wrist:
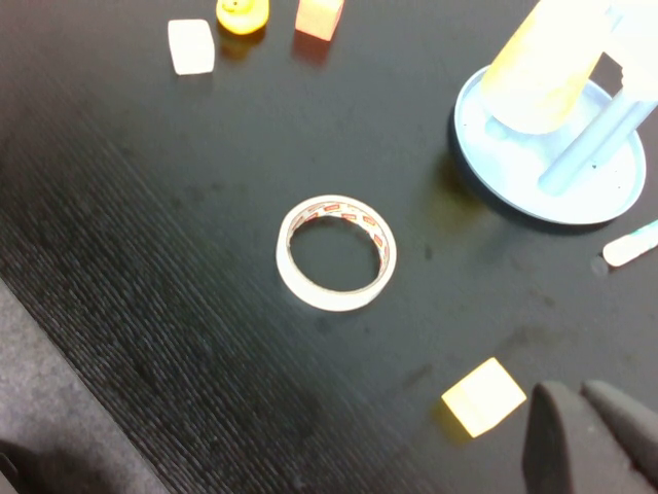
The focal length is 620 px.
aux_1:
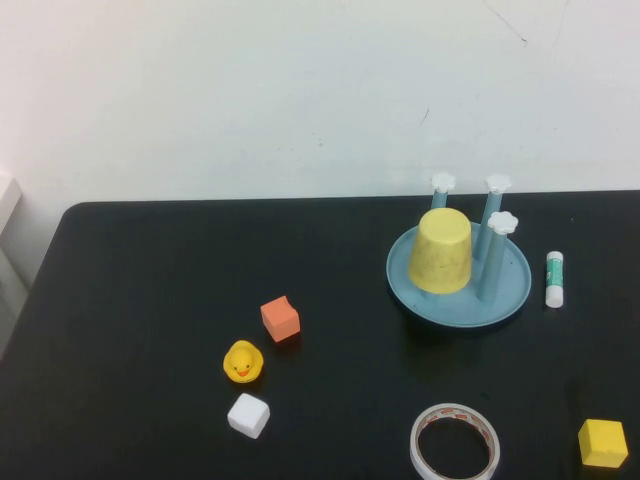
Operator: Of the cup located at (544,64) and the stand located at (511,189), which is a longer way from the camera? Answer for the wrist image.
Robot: The stand.
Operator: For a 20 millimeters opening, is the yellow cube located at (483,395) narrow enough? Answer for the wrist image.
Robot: No.
